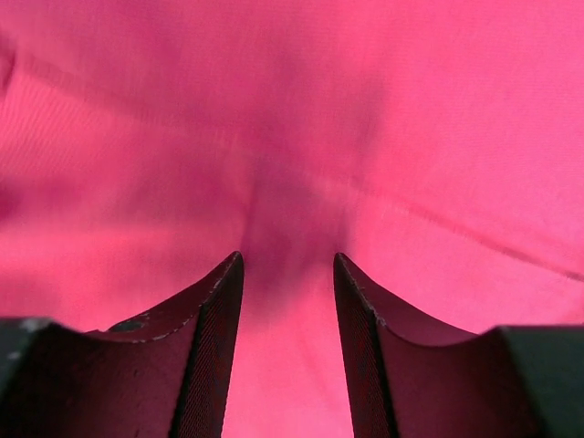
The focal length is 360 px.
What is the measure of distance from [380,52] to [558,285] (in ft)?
0.569

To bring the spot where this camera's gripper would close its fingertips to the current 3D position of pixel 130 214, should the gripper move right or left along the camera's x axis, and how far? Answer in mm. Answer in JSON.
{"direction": "left", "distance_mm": 58}

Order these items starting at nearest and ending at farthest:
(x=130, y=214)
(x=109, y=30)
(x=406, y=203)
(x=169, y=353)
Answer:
(x=169, y=353)
(x=109, y=30)
(x=130, y=214)
(x=406, y=203)

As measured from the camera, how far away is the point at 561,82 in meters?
0.150

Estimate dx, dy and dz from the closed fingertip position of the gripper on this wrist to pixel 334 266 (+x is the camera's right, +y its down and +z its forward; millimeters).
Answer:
(21, 3, 9)

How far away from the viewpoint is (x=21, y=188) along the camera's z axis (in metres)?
0.122

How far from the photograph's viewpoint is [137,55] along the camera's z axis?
11.5 cm

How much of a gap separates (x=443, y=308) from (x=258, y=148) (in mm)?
135

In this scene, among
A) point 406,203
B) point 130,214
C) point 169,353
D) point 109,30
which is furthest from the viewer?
point 406,203

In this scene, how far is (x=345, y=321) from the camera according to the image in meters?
0.117

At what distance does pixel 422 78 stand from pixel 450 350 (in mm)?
123

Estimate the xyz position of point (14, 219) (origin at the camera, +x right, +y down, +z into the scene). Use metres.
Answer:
(-0.100, 0.000, 0.126)

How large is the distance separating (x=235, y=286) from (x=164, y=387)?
0.067 m

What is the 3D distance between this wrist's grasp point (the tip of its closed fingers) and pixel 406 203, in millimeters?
60

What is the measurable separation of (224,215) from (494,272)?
14.7 cm

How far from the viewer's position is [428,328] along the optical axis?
7.5 centimetres

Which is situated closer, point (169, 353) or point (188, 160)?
point (169, 353)

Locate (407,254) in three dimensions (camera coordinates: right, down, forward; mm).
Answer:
(55, 17, 172)

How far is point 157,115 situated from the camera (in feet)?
0.392

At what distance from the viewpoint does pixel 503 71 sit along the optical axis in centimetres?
14.3

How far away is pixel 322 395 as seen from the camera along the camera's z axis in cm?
19.3

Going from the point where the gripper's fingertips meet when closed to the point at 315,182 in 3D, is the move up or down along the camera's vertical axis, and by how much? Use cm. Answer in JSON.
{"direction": "up", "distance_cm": 3.2}

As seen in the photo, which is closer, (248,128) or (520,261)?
(248,128)

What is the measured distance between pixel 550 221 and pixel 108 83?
20.9cm

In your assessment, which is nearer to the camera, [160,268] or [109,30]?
[109,30]

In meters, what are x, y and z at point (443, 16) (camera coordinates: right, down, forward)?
(0.055, -0.074, 0.130)

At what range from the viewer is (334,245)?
0.512ft
